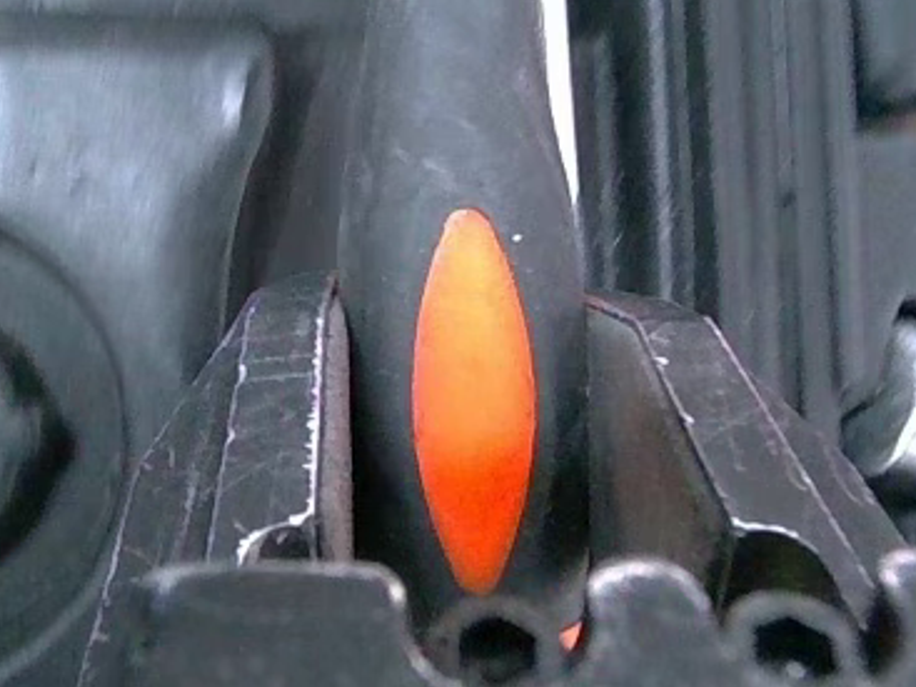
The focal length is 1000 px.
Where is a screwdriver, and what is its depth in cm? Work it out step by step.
Location: (458, 231)
Opposite edges: (348, 164), (560, 152)
Apparent span = √((560 - 348)² + (164 - 152)²) = 212 px
True span ≈ 1.8 cm
Distance = focal length × true span / apparent span = 1000 × 1.8 / 212 = 8.5 cm
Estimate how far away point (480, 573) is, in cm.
7.8
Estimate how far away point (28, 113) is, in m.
0.113
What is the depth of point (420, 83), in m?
0.084
